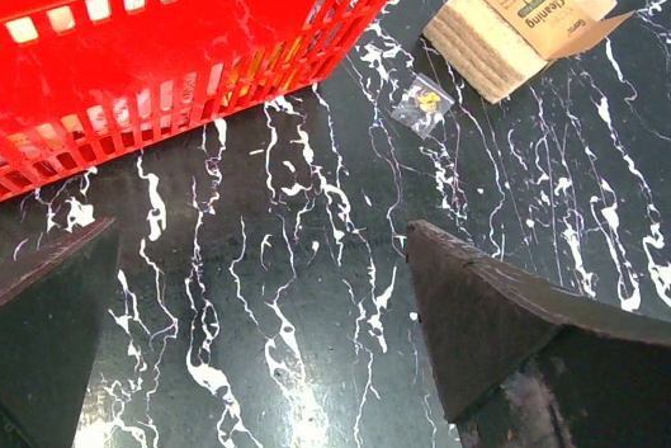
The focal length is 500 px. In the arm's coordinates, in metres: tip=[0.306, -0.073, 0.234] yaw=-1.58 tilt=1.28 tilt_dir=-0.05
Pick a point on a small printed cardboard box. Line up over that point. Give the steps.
Small printed cardboard box: at (534, 12)
Spot straight below the gripper: (218, 317)
Offset right in the picture ≈ 0.267 m
Offset up in the picture ≈ 0.260 m
Picture right, in the arm's axes = (cos(yaw), sin(yaw)) = (cos(-1.58), sin(-1.58)) = (-0.009, -1.000)
Picture up, in the arm's axes = (-sin(yaw), cos(yaw)) = (1.000, -0.009)
Move = offset right · picture right + offset up · picture up = 0.267 · (-0.009, -1.000) + 0.260 · (1.000, -0.009) = (0.258, -0.269) m
Target = tip + move = (0.306, -0.073) + (0.258, -0.269) = (0.564, -0.342) m
Distance to move = √(0.258² + (-0.269)²) = 0.373 m
Already lined up (within 0.02 m)? 0.373 ≥ 0.02, so no
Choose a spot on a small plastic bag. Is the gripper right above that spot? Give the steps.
Small plastic bag: at (421, 109)
Spot straight below the gripper: (218, 317)
Offset right in the picture ≈ 0.168 m
Offset up in the picture ≈ 0.177 m
Picture right, in the arm's axes = (cos(yaw), sin(yaw)) = (cos(-1.58), sin(-1.58)) = (-0.009, -1.000)
Picture up, in the arm's axes = (-sin(yaw), cos(yaw)) = (1.000, -0.009)
Move = offset right · picture right + offset up · picture up = 0.168 · (-0.009, -1.000) + 0.177 · (1.000, -0.009) = (0.175, -0.170) m
Target = tip + move = (0.306, -0.073) + (0.175, -0.170) = (0.481, -0.243) m
Distance to move = √(0.175² + (-0.170)²) = 0.244 m
Lined up (within 0.02 m)? 0.244 ≥ 0.02, so no
